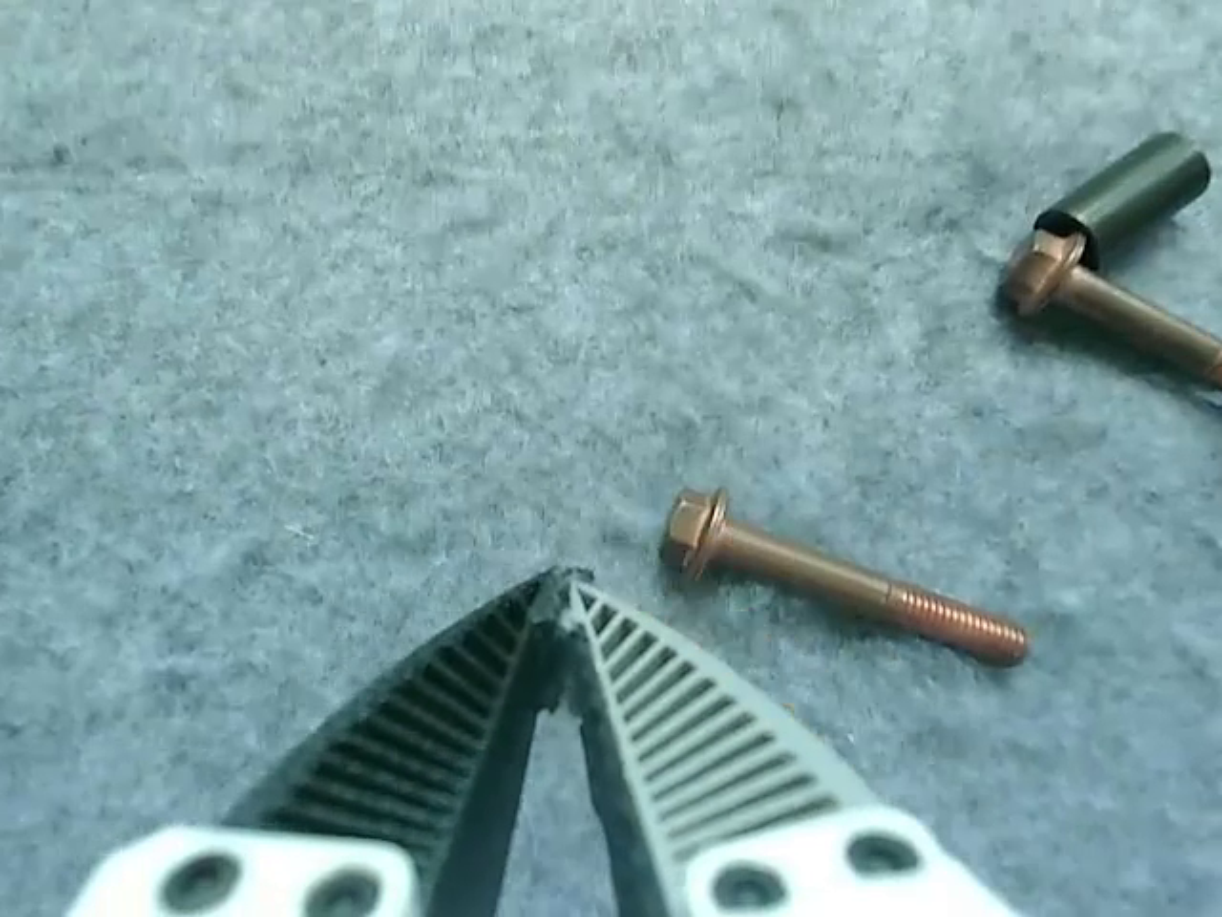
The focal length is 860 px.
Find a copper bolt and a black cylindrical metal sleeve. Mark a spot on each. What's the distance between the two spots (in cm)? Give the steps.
Copper bolt: at (701, 539), depth ~ 17.1 cm
Black cylindrical metal sleeve: at (1159, 176), depth ~ 18.8 cm
Offset across the image ~ 12.8 cm
Depth offset = 18.8 - 17.1 = 1.7 cm
Straight-line distance = sqrt(offset across the image**2 + depth offset**2) = sqrt(12.8**2 + 1.7**2) = 12.9 cm
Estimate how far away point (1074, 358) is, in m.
0.192
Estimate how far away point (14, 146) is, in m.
0.217
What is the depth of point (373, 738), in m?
0.094
